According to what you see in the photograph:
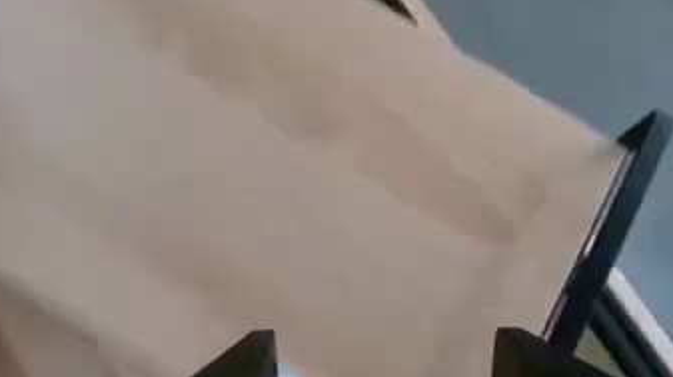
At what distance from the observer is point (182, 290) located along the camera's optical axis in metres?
0.259

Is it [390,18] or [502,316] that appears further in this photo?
[390,18]

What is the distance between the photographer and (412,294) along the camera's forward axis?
0.272 meters

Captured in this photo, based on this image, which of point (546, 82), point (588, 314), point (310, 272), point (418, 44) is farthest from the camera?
point (546, 82)

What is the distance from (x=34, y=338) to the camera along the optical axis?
0.382 meters

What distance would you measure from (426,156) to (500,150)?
3.5 centimetres

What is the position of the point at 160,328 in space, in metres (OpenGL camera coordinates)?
(-0.070, -0.056, -0.254)

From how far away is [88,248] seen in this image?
26.0cm

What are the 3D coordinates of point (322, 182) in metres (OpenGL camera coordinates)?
(-0.006, 0.002, -0.281)

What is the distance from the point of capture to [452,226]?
0.284 metres

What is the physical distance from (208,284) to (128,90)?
9.2 cm

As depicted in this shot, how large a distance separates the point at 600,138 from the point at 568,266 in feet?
0.216

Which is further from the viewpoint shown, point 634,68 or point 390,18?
point 634,68

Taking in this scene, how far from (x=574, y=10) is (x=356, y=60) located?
1.411 metres

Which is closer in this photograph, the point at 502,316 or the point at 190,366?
the point at 190,366

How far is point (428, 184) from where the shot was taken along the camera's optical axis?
11.34 inches

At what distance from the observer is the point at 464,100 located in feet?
0.995

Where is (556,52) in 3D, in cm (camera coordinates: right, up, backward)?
(50.2, 30.7, -151.0)

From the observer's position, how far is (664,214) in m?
1.426

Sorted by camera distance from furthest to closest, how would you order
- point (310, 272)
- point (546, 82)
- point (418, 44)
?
point (546, 82) → point (418, 44) → point (310, 272)

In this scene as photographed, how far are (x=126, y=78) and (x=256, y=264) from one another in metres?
0.099

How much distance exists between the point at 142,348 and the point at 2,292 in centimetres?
18.7

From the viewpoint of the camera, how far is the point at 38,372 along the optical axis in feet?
1.234
